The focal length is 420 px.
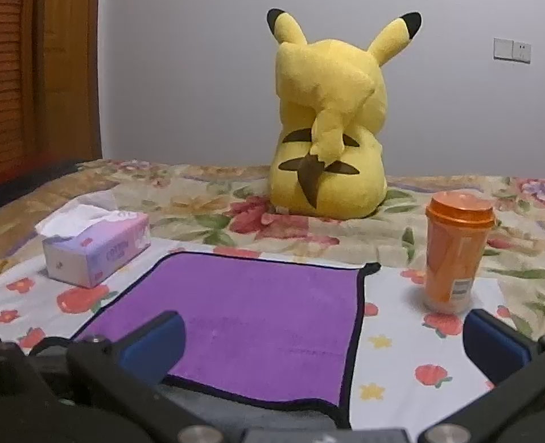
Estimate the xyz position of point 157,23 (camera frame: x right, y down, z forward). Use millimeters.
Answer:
(-584, -950, 1839)

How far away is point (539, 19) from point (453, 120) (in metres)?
0.618

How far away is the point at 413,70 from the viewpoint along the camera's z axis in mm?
1623

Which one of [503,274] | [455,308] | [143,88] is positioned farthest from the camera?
[143,88]

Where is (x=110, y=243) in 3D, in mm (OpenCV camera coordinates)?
(-229, 31, 561)

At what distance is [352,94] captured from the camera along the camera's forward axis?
2.420 ft

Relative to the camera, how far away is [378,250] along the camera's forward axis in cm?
68.6

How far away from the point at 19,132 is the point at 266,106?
1126mm

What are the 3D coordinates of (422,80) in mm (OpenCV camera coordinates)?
(620, -597, 1627)

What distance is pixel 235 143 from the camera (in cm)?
194.0

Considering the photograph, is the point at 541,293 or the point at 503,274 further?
the point at 503,274

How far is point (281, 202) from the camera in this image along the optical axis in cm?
84.2

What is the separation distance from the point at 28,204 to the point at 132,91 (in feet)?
4.386

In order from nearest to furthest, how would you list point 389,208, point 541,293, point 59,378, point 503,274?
point 59,378 → point 541,293 → point 503,274 → point 389,208

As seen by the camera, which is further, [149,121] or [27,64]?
[149,121]

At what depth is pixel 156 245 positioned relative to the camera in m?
0.674

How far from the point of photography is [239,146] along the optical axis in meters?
1.940

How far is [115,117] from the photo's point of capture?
206.7cm

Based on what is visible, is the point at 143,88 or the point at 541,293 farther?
the point at 143,88

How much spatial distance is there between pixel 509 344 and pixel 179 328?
0.094 m

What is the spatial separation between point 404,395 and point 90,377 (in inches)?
13.23

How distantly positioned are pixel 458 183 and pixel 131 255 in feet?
2.597

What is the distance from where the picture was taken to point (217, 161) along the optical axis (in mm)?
1989
